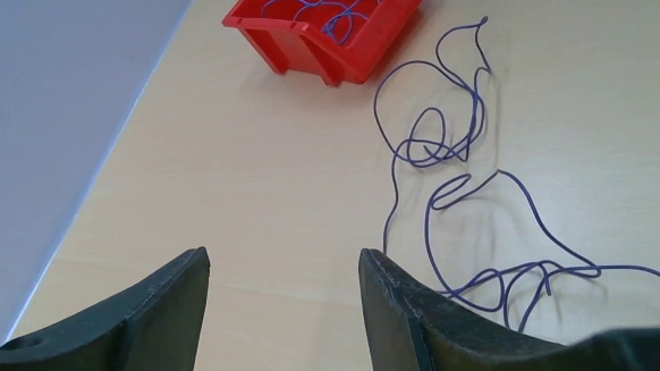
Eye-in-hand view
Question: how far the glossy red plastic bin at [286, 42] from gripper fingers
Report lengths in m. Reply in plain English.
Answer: Measured at the fingertips, my distance to the glossy red plastic bin at [286, 42] is 0.329 metres.

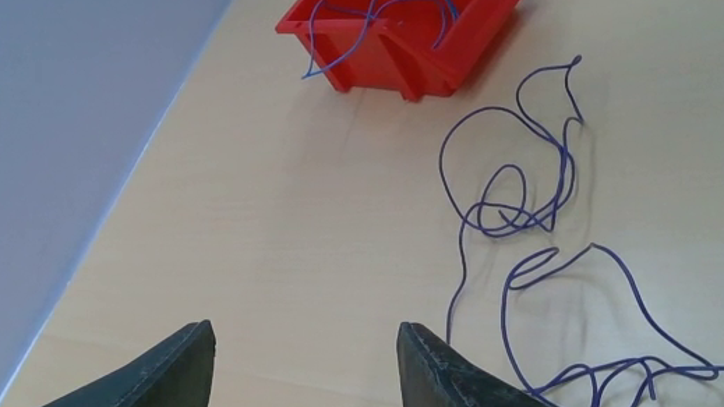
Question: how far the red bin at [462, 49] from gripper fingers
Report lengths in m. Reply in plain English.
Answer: Measured at the fingertips, my distance to the red bin at [462, 49] is 0.316 metres.

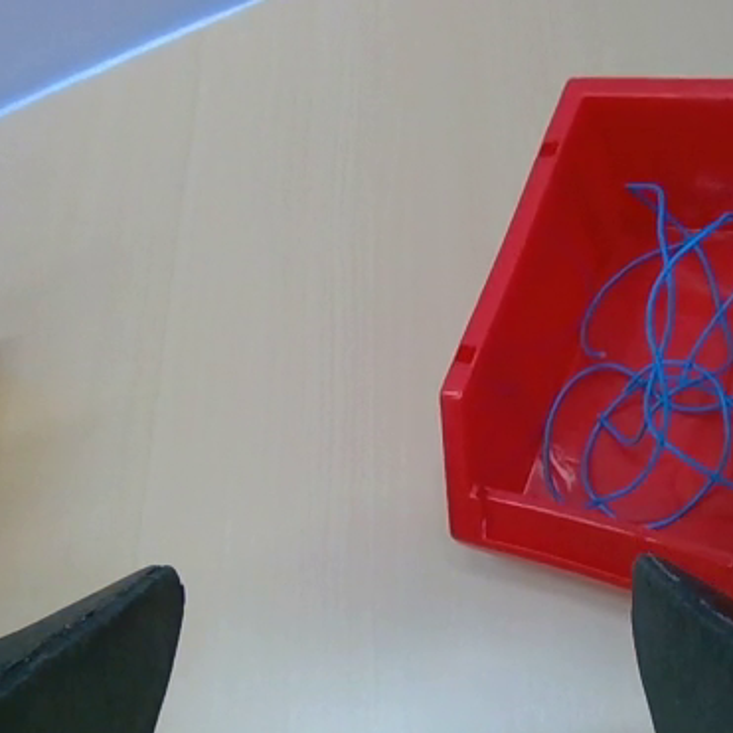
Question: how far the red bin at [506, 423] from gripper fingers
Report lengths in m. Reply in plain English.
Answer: Measured at the fingertips, my distance to the red bin at [506, 423] is 0.161 metres.

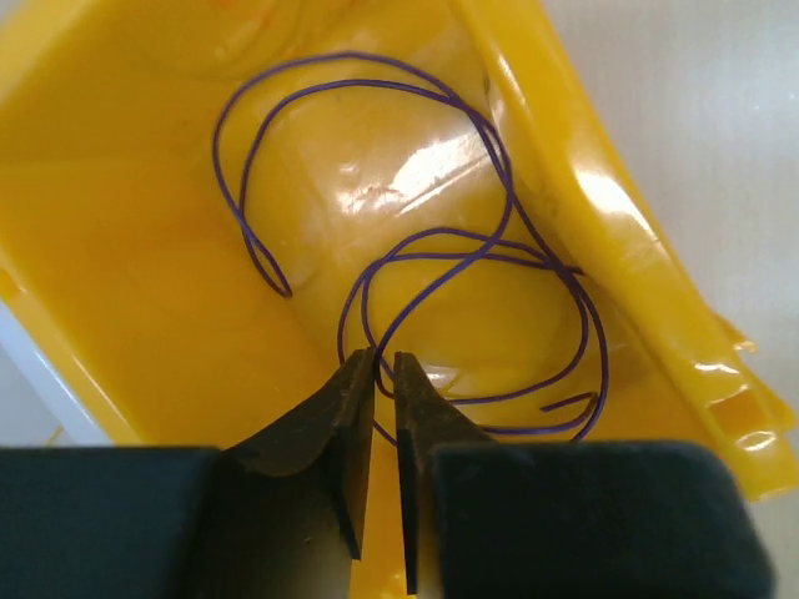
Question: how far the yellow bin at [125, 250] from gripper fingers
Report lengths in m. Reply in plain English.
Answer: Measured at the fingertips, my distance to the yellow bin at [125, 250] is 0.078 metres.

